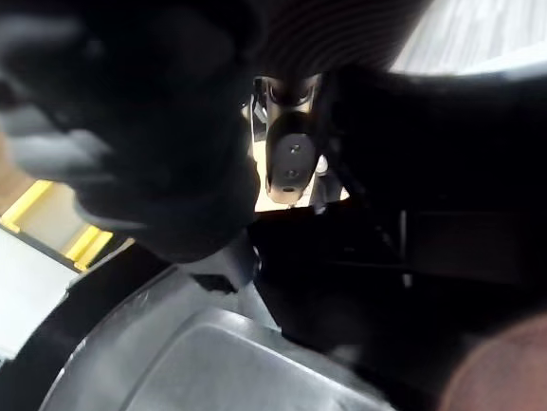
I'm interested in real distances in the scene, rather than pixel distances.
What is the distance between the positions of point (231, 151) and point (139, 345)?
0.114 metres

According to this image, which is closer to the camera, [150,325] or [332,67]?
[332,67]

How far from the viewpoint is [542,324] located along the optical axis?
0.066 meters

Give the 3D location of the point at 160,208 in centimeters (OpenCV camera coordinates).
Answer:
(-2.5, 0.1, 6.1)

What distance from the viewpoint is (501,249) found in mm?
69

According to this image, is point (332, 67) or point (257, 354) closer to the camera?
point (332, 67)

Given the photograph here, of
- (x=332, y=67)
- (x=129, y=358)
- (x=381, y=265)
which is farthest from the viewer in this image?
(x=129, y=358)

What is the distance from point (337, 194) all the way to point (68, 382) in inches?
6.60

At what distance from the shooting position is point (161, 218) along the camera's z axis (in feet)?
0.213

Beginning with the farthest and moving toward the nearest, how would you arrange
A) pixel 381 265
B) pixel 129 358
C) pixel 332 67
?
pixel 129 358, pixel 381 265, pixel 332 67

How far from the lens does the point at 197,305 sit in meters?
0.130

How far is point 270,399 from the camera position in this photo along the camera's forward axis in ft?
0.295

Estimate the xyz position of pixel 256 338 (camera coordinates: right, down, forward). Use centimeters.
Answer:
(-0.7, 5.0, 10.6)

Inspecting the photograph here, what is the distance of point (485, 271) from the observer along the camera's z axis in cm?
7.2

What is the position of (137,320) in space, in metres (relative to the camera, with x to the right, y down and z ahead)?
(-0.068, 0.057, 0.138)

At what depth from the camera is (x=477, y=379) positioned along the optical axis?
0.071m

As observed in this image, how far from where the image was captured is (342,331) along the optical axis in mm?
97

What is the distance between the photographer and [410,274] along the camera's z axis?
91 mm

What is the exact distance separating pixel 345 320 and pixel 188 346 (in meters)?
0.067

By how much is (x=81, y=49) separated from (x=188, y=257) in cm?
6.0

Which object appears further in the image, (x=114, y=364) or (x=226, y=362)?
(x=114, y=364)

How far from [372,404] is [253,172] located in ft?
0.232

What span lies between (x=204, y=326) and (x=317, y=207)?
7.2cm
